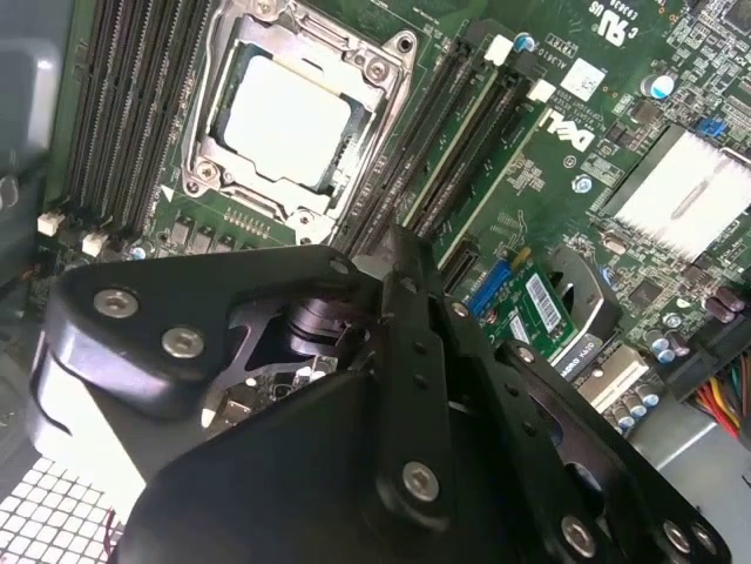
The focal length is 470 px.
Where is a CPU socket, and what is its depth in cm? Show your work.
Pixel: (300, 96)
Edge pixels: (198, 97), (380, 143)
Apparent span = √((380 - 198)² + (143 - 97)²) = 188 px
True span ≈ 7.5 cm
Depth = focal length · true span / apparent span = 470 · 7.5 / 188 = 18.8 cm
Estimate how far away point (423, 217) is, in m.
0.206
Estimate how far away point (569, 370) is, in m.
0.159
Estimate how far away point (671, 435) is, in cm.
23.7
